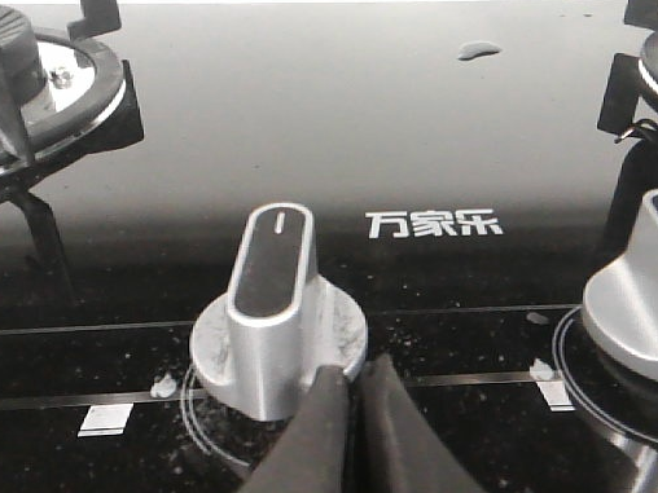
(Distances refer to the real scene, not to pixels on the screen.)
The distance of the spot at pixel x=126, y=318 from the spot at pixel x=61, y=487 is about 2.2 inches.
From the lens, the spot at pixel x=104, y=25 is about 14.7 inches away.
The spot at pixel x=70, y=445 sits 6.3 inches from the camera.
In this image, the depth of the spot at pixel x=626, y=140 is roughly 11.0 inches.
The estimated depth of the spot at pixel x=61, y=487 from the camera is 5.9 inches.
Of the two, the spot at pixel x=463, y=247 and the spot at pixel x=101, y=403, the one nearest the camera is the spot at pixel x=101, y=403.
The straight-line distance between the spot at pixel x=626, y=140 and the spot at pixel x=463, y=247 is 4.5 inches.
